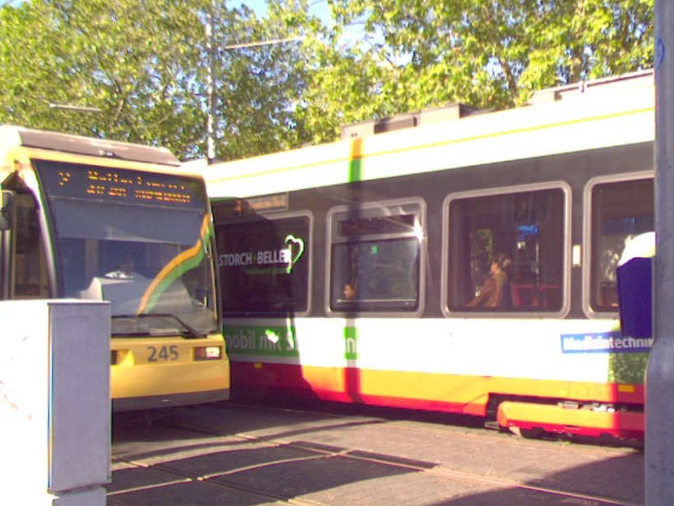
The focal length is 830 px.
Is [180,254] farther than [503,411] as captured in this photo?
Yes

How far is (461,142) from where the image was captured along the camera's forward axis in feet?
28.2

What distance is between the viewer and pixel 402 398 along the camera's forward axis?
29.4ft

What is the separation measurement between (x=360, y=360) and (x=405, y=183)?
1.99 meters

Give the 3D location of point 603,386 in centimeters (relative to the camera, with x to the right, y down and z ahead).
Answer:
(241, 117, 719)

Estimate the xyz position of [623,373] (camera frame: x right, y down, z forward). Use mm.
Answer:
(2539, 1037, 7042)

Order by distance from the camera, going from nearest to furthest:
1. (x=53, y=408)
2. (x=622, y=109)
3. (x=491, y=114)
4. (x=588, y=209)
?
(x=53, y=408), (x=622, y=109), (x=491, y=114), (x=588, y=209)

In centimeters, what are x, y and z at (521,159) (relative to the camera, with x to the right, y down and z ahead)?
(183, -90, 805)

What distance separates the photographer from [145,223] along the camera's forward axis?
9.93 metres

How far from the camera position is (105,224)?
956 centimetres

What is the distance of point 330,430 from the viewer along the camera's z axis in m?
9.33

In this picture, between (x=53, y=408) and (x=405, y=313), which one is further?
(x=405, y=313)

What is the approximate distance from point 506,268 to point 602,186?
1261mm

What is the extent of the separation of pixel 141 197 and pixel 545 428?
5276 mm

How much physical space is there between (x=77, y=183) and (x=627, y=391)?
6.23 meters

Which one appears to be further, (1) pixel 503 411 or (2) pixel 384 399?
(2) pixel 384 399

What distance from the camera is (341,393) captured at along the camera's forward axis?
9724 millimetres

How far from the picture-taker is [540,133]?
783 cm

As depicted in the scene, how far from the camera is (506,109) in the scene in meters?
8.68

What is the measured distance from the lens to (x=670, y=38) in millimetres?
1814

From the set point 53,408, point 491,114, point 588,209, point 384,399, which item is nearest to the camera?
point 53,408

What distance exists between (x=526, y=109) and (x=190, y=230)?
14.0 feet

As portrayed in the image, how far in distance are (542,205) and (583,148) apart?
2728 mm
